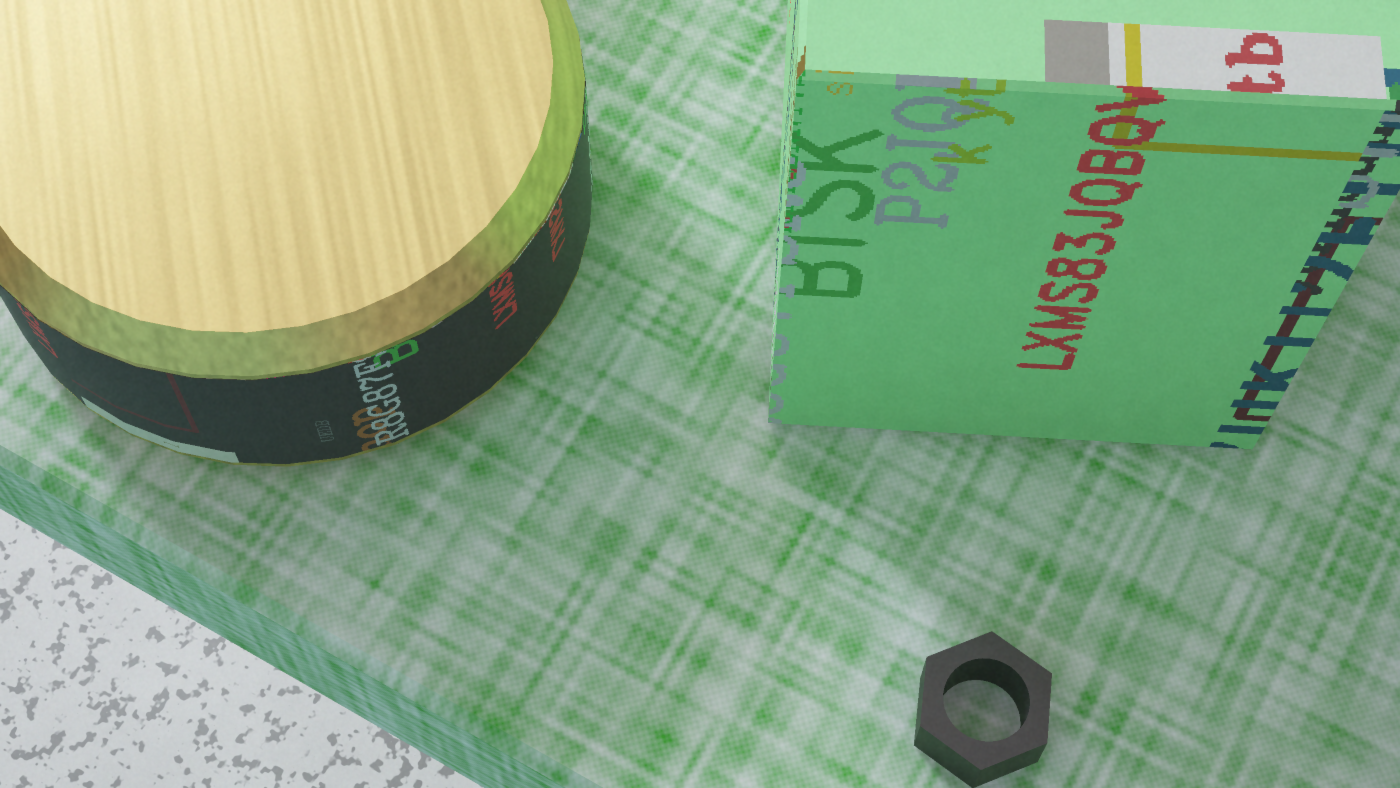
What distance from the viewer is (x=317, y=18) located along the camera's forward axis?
28.4 centimetres

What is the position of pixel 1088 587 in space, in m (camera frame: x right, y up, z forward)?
(0.052, -0.026, 0.286)

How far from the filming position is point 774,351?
0.277 m

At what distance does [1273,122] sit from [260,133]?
0.420ft

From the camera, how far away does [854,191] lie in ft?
0.790

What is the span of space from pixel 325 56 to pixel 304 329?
0.041 meters

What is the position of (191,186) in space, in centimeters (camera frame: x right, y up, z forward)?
(-6.5, 2.6, 27.2)

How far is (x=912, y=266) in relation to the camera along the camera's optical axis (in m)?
0.255

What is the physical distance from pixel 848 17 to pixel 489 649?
102mm

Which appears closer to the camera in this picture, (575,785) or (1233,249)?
(1233,249)

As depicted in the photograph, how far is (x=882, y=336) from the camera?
271 mm

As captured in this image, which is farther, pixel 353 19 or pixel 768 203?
pixel 768 203

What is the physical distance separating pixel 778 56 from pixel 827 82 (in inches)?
4.08

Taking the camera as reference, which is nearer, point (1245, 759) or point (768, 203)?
point (1245, 759)

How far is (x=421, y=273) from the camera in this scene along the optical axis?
267mm

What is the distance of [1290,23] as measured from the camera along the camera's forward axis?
0.225 m

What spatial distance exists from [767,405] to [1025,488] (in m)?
0.037

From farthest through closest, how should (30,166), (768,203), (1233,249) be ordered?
(768,203)
(30,166)
(1233,249)

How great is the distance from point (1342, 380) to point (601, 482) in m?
0.105

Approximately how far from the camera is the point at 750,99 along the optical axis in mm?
321

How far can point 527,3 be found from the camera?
11.23 inches

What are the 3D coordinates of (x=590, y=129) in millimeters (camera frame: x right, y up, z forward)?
(-16, 39, 318)

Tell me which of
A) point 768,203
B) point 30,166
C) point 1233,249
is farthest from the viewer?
point 768,203
